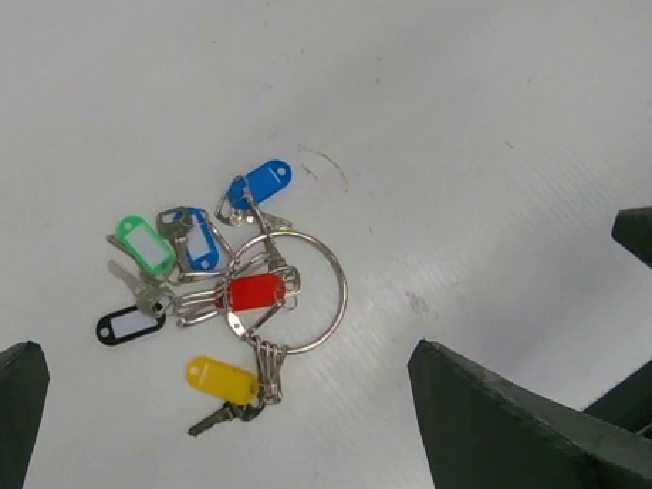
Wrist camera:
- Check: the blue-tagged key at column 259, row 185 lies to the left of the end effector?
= No.
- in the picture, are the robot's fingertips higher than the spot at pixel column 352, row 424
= Yes.
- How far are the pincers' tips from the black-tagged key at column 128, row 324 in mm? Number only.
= 276
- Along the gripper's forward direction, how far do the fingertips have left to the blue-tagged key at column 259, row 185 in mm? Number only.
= 243
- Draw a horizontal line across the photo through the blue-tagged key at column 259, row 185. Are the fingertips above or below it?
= Below.
